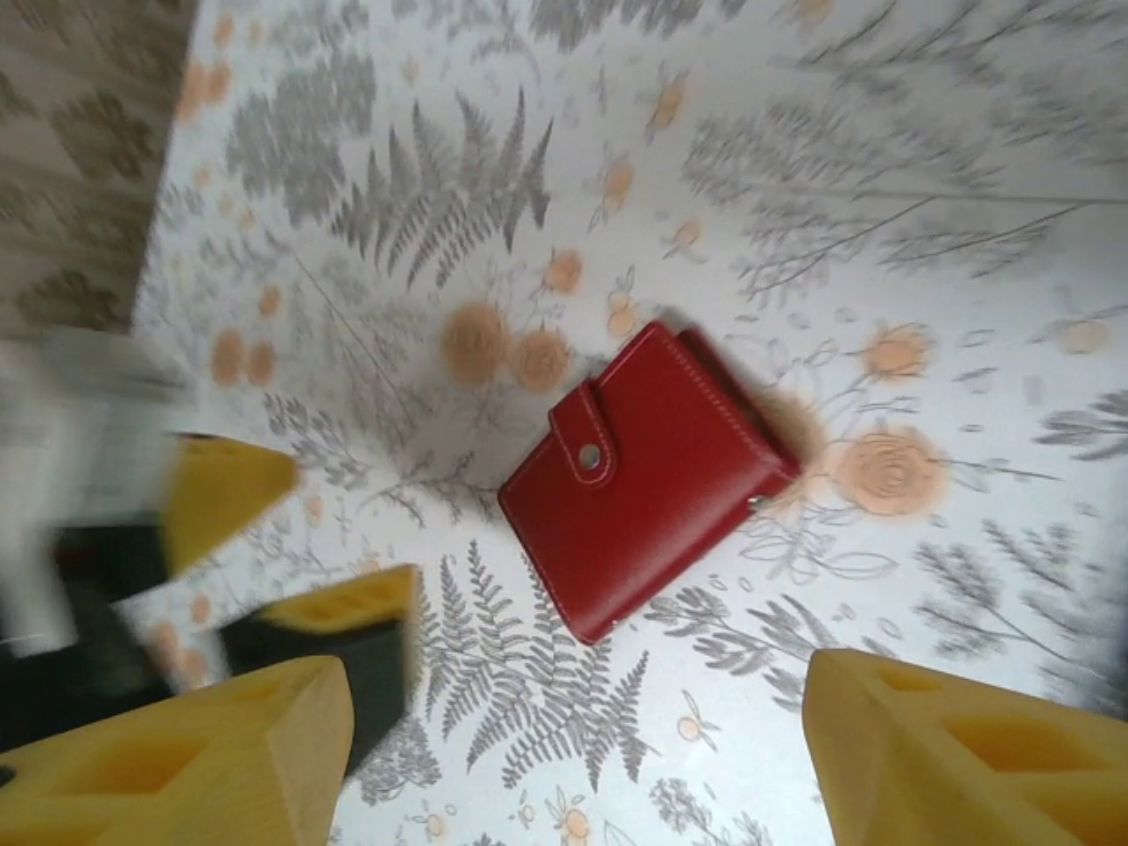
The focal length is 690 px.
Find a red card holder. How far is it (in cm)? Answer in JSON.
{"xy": [656, 457], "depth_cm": 24.8}
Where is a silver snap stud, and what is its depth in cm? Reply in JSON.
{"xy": [589, 453], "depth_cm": 26.2}
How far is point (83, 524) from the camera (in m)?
0.19
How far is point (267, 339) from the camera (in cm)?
42.2
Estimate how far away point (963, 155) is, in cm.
21.4
